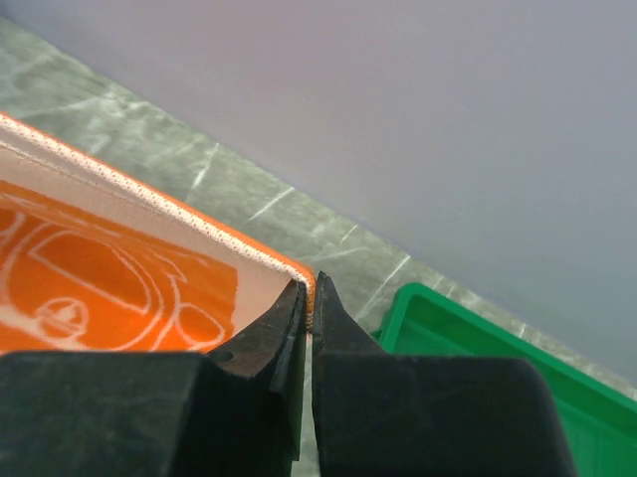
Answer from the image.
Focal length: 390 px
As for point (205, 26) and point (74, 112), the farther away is point (74, 112).
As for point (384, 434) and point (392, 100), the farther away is point (392, 100).
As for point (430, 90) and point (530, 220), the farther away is point (530, 220).
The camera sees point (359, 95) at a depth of 298 mm.
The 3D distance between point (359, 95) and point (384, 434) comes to 296 mm.
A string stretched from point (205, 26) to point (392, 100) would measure 159 mm.
